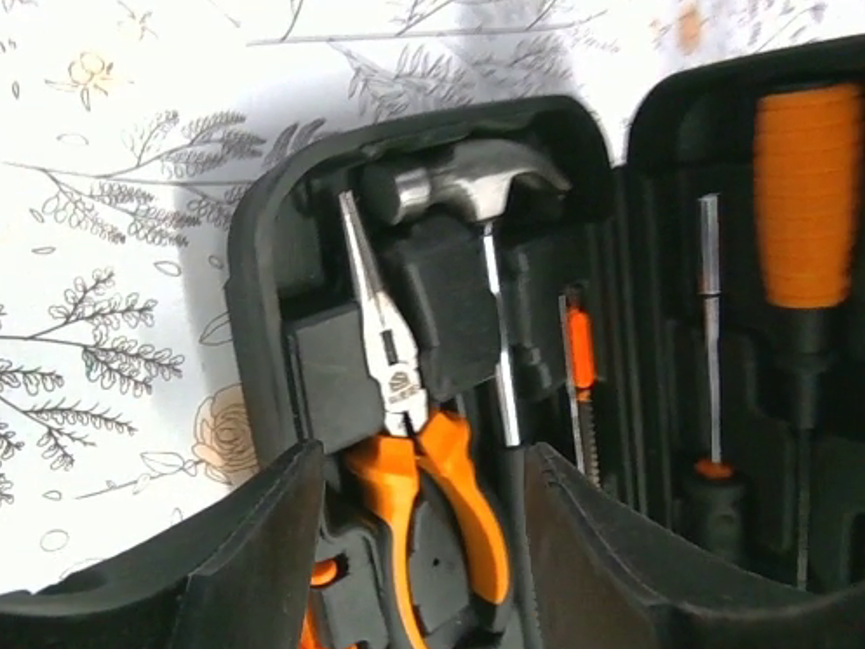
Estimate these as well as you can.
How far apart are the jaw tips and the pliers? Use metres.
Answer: 0.061 meters
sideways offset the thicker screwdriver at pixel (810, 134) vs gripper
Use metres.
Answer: right by 0.104 meters
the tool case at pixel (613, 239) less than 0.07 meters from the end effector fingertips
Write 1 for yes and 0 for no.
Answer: 0
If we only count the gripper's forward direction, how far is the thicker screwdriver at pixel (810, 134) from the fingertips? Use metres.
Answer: 0.082 meters
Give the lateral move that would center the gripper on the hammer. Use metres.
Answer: right by 0.014 meters
